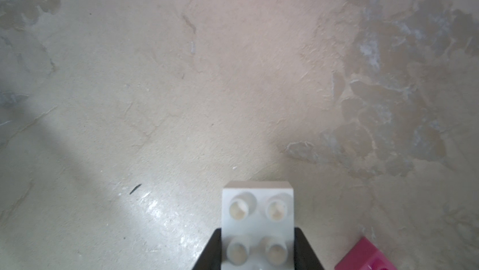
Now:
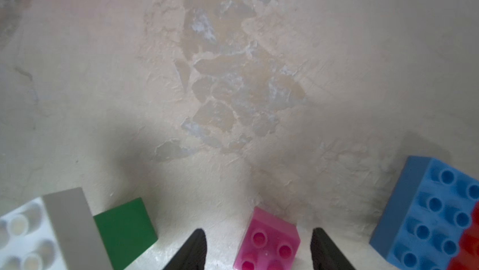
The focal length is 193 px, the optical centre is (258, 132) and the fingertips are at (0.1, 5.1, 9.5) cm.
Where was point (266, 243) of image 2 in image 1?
out of view
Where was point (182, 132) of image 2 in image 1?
[318, 140]
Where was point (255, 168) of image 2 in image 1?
[376, 201]
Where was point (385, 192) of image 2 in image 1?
out of view
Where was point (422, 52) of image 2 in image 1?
out of view
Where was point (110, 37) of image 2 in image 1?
[280, 24]
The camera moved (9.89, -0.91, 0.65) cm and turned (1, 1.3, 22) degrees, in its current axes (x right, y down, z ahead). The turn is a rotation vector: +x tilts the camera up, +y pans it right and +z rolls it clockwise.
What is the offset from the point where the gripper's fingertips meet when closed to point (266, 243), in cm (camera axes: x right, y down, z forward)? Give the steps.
In image 1: out of view, so can't triangulate
Estimated depth ≈ 11.6 cm
Right of the camera ≈ 0.5 cm
Down from the camera ≈ 6.2 cm
Offset = (right, down, depth) - fingertips = (0.5, 6.2, 11.6) - (0.1, 5.1, 9.5) = (0.4, 1.1, 2.1) cm
Between the fingers? no
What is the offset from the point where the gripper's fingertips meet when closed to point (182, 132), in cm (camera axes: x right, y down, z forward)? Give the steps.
In image 1: (318, 140)
Lens distortion: small
Corrected for the turn = (318, 140) rotated by (-1, -1.3, -22) degrees = (313, 121)
Shift in x = 313 - 182 = 131 px
Pixels from centre = 313 - 258 = 55 px
Depth = (focal length · move right - pixels from centre · move ahead) / shift = (193 · 9.89 - 55 · 0.65) / 131 = (1908.77 - 35.75) / 131 = 1873.02 / 131 = 14.3 cm
Right of the camera = (x - centre x) · depth / focal length = (182 - 258) · 14.3 / 193 = -5.6 cm
Down from the camera = (y - centre y) · depth / focal length = (132 - 132) · 14.3 / 193 = 0.0 cm
Offset = (right, down, depth) - fingertips = (-5.6, 0.0, 14.3) - (0.1, 5.1, 9.5) = (-5.7, -5.1, 4.8) cm
Between the fingers? no
